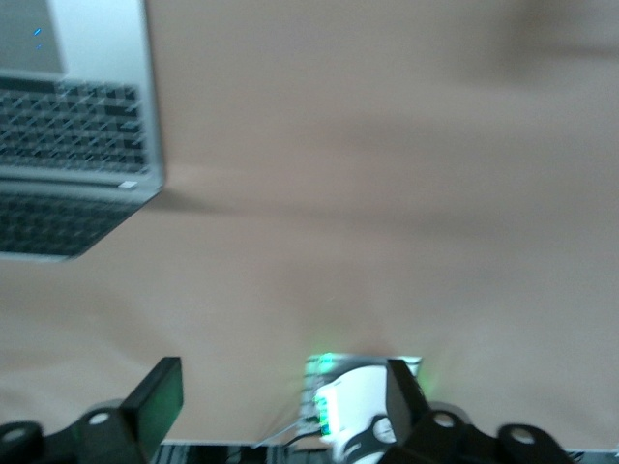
Q: how far ahead of the gripper tips is the laptop at (82, 164) along its axis
A: Approximately 29.0 centimeters.
Q: how much do we translate the arm in the plane normal to the approach direction to target the laptop at (82, 164)
A: Left: 25.6 centimeters, up: 10.8 centimeters.
